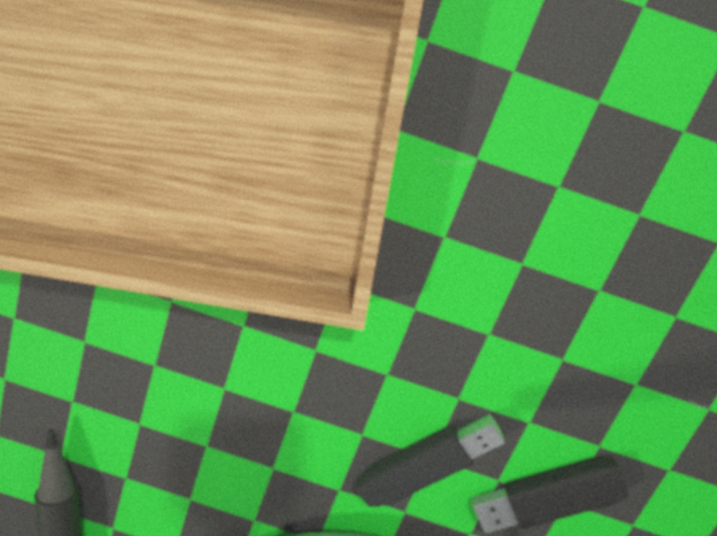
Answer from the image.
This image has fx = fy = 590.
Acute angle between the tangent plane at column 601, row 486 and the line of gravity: 88°
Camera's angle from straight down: 19°
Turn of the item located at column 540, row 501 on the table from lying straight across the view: 23°
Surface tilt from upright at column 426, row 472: 90°
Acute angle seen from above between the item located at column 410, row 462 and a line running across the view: 33°
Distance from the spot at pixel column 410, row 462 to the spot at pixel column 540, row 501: 4cm
